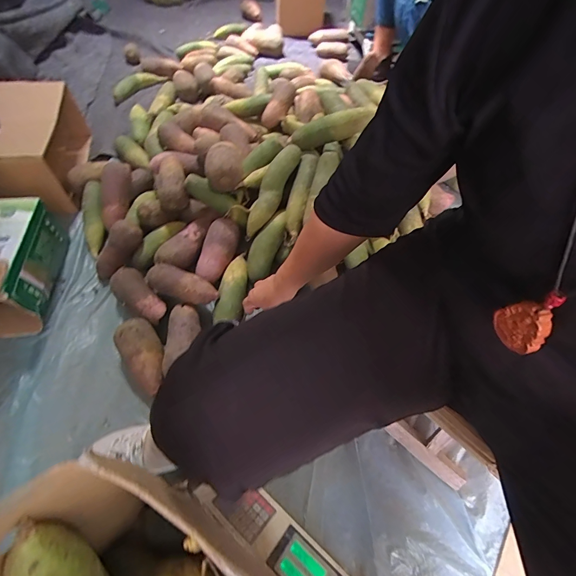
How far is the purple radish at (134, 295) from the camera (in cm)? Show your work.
Opposite edges: (116, 271), (158, 322)
Real span ≈ 14.1 cm
Span in the image = √((158 − 116)² + (322 − 271)²) = 66 px
Focal length ≈ 330 px
Distance from the camera = focal length × real span ÷ span in the image = 330 × 14.1 ÷ 66 = 70.5 cm
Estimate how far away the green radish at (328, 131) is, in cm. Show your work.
Opposite edges: (290, 141), (374, 115)
Real span ≈ 20.2 cm
Span in the image = √((374 − 290)² + (141 − 115)²) = 88 px
Distance from the camera = focal length × real span ÷ span in the image = 330 × 20.2 ÷ 88 = 75.8 cm
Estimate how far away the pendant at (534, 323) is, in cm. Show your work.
Opposite edges: (493, 324), (566, 300)
Real span ≈ 5.3 cm
Span in the image = √((566 − 493)² + (324 − 300)²) = 77 px
Distance from the camera = focal length × real span ÷ span in the image = 330 × 5.3 ÷ 77 = 22.7 cm
